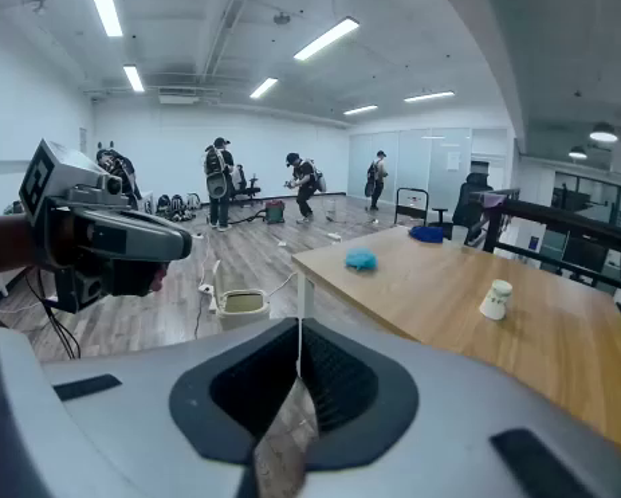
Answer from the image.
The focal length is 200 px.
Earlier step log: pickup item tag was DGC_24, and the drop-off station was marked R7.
> Is the bin at column 242, row 302 located more distant from the camera compared to pixel column 266, row 61?
No
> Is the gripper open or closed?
It's hard to tell from this view.
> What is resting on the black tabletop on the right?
The tabletop is light wood, not black; a cup and blue items are on it.
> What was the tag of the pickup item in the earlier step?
DGC_24
> Pixel column 353, row 36 and pixel column 175, row 207: which one is nearer to the camera?
Pixel column 353, row 36
> Say how far the bin at column 242, row 302 is from pixel column 175, row 207.
4.62 meters
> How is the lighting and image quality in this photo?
The room is evenly lit by ceiling lights, but the wide-angle image is somewhat soft and distorted.
